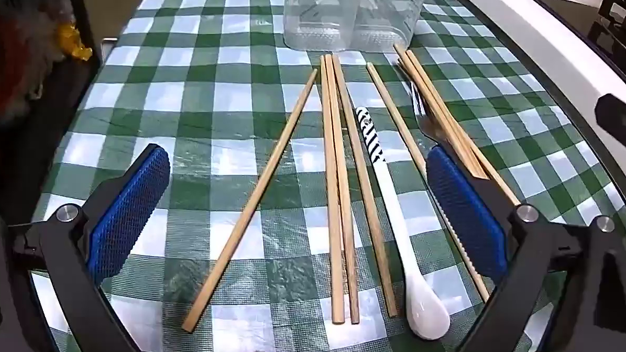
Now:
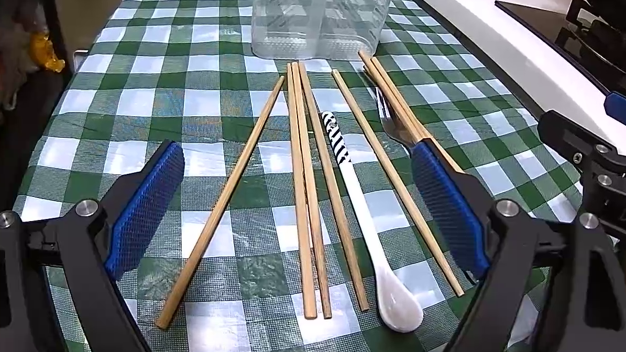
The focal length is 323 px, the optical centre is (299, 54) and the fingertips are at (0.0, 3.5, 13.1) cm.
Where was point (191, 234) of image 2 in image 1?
[220, 236]
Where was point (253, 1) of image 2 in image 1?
out of view
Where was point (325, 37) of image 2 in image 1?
[359, 28]
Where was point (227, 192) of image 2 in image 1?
[257, 192]
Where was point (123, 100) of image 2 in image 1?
[152, 94]
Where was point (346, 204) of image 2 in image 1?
[379, 205]
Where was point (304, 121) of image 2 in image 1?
[338, 117]
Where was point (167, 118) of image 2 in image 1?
[197, 113]
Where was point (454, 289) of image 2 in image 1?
[481, 295]
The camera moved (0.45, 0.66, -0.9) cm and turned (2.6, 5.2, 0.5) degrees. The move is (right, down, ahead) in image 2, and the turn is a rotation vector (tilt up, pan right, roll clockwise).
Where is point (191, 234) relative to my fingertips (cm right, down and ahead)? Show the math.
Match in image 1: (220, 236)
Lens distortion: too large to triangulate
Depth by eye ≈ 16.2 cm
Right of the camera ≈ -6.4 cm
Down from the camera ≈ 10.7 cm
From the fingertips = (right, down, depth) − fingertips = (-6.4, 10.7, 16.2) − (0.0, 3.5, 13.1) = (-6.4, 7.2, 3.1) cm
Would the fingertips close on that exact spot? no
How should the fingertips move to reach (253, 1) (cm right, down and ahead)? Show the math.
Match in image 1: out of view, so can't triangulate
Depth by eye ≈ 31.4 cm
Right of the camera = (x − centre x) × depth / focal length = (253 − 299) × 31.4 / 323 = -4.5 cm
Down from the camera = (y − centre y) × depth / focal length = (1 − 54) × 31.4 / 323 = -5.2 cm
From the fingertips = (right, down, depth) − fingertips = (-4.5, -5.2, 31.4) − (0.0, 3.5, 13.1) = (-4.5, -8.7, 18.3) cm
Would the fingertips close on that exact spot? no
